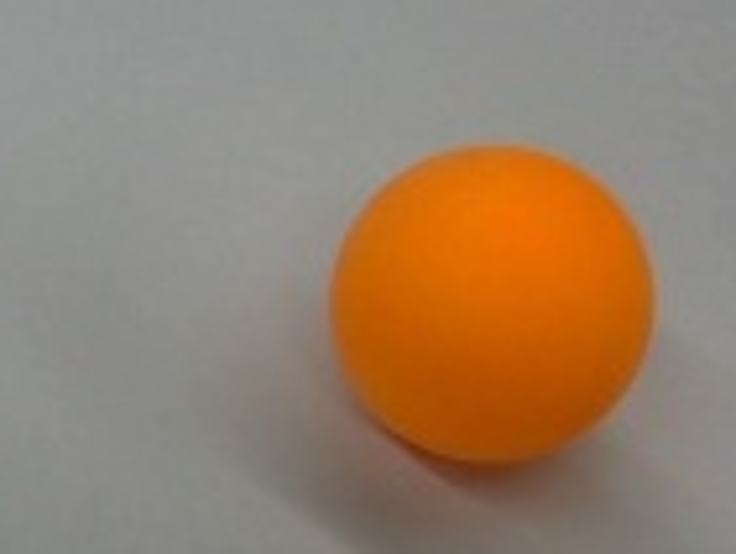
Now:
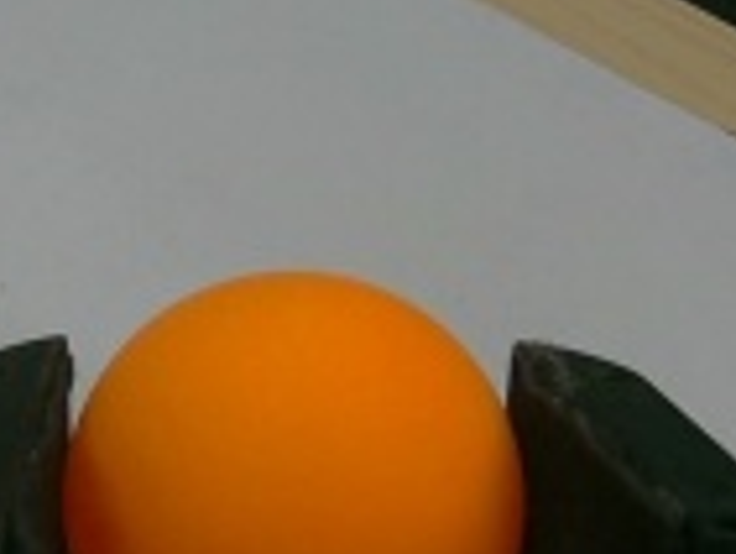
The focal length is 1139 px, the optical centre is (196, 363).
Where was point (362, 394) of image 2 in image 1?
moved
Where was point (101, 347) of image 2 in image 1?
out of view
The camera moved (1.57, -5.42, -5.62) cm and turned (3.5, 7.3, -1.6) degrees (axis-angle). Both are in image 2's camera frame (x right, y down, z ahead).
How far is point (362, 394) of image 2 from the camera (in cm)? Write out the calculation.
In image 1: it moved, so can't triangulate
Estimated depth ≈ 7.6 cm
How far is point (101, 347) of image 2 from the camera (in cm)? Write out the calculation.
In image 1: out of view, so can't triangulate
Estimated depth ≈ 27.1 cm
